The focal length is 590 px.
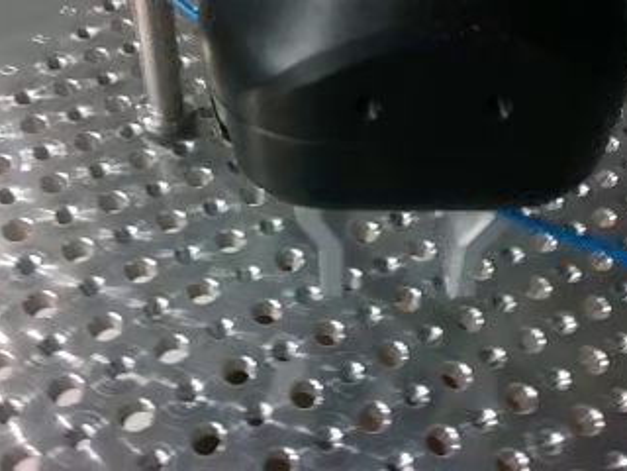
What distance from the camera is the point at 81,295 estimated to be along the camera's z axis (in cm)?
18.0

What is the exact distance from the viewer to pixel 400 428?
164 millimetres

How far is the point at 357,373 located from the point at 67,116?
0.449 feet

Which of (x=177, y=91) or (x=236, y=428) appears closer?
(x=236, y=428)

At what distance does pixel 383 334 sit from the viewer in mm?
180

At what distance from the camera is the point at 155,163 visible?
0.21 meters

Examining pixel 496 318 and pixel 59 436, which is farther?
pixel 496 318

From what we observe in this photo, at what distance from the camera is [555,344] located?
0.18m

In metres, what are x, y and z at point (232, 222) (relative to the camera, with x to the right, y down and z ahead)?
(-0.027, -0.004, 0.199)

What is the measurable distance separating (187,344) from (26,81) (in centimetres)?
12.2

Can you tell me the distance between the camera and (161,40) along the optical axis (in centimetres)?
18.8

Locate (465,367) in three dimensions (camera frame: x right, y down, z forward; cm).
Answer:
(4.6, 4.0, 17.6)

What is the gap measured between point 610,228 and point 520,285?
47 millimetres

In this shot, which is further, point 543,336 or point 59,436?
point 543,336

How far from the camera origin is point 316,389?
0.17 meters

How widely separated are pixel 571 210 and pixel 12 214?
0.19m

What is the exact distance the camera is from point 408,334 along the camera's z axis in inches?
7.12
